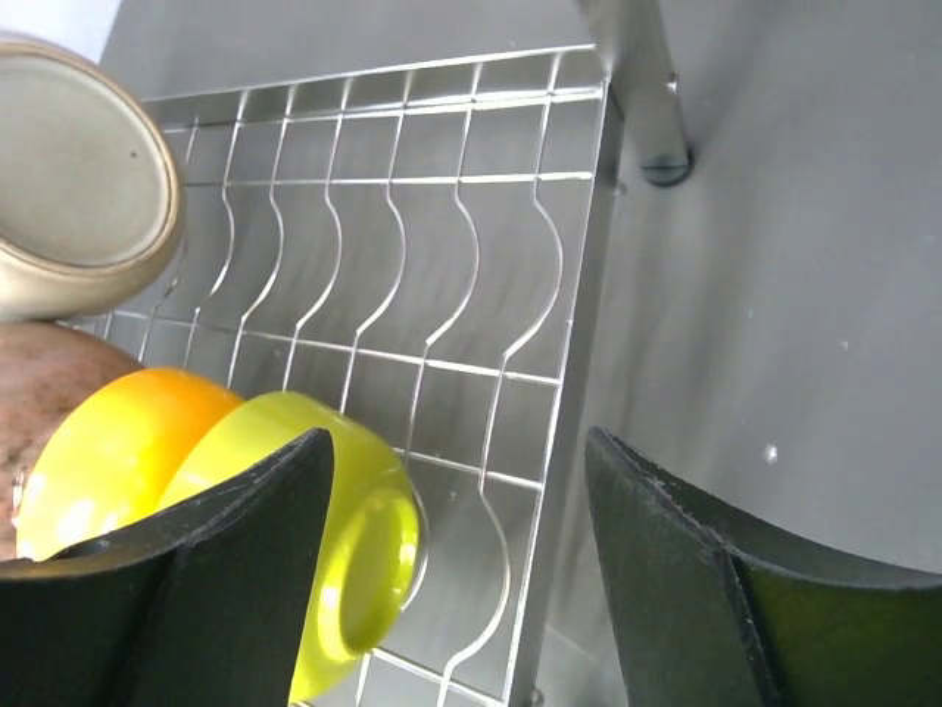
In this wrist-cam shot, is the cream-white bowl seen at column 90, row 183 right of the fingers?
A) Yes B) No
B)
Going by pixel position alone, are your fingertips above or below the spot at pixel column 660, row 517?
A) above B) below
A)
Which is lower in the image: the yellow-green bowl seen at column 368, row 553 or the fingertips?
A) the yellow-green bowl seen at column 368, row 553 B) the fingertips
A)
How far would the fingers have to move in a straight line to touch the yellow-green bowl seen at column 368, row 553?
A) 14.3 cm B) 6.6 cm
B)
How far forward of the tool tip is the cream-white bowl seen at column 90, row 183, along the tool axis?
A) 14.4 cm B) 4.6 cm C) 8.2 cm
A)
